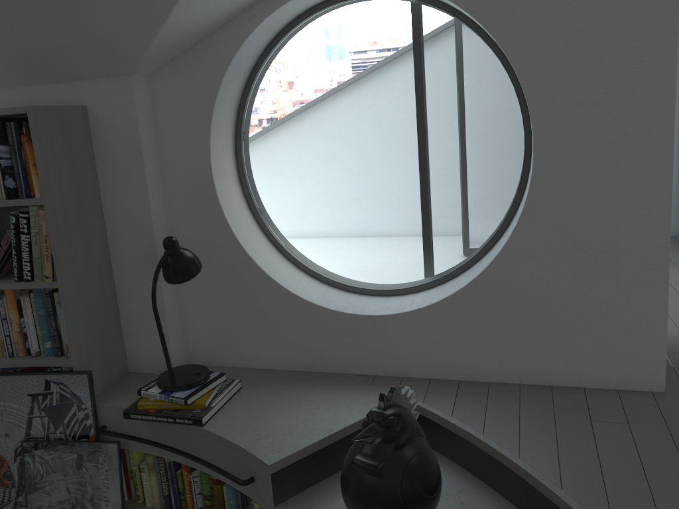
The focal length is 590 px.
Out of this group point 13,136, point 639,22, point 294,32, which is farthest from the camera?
point 294,32

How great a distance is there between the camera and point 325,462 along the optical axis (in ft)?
7.56

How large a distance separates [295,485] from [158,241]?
133 centimetres

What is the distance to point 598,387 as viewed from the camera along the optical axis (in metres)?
2.50

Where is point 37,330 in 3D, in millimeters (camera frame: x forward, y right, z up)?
(2781, -1429, -443)

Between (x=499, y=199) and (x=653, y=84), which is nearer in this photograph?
(x=653, y=84)

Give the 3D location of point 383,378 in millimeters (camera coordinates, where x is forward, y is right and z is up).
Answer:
(2760, 207, -663)

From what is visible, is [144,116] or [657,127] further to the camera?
[144,116]

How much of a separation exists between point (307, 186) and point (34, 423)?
2071cm

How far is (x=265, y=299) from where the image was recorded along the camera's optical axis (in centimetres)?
288

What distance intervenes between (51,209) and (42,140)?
0.29m

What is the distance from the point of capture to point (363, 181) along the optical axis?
23065mm

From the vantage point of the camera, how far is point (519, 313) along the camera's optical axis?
8.31 ft

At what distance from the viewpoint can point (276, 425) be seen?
2.40 metres

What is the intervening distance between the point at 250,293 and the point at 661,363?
1842 millimetres

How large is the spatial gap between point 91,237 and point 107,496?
1197 millimetres

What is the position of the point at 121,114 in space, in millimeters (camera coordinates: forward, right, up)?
(2750, -1019, 571)

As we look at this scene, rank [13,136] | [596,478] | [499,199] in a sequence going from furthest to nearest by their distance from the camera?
[499,199] → [13,136] → [596,478]

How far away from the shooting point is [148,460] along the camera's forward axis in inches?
107

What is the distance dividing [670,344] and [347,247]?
19.9 meters

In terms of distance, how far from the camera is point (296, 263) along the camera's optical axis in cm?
308

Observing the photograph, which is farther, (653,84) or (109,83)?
(109,83)

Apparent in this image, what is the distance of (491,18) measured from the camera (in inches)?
91.2
